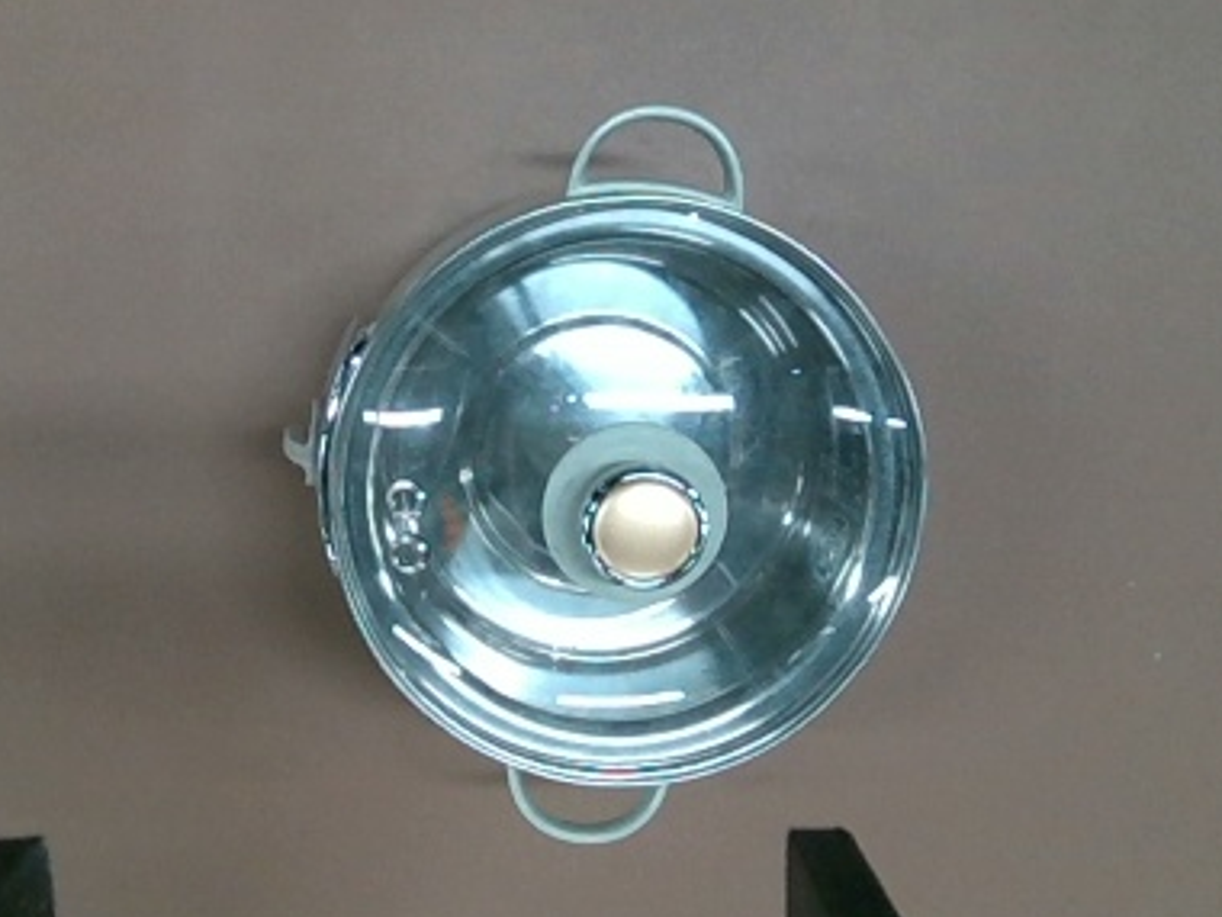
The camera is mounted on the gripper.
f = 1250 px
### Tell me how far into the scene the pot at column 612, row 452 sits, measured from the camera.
Relative to the camera, the pot at column 612, row 452 sits at a depth of 45.6cm.

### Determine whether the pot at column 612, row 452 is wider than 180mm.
yes

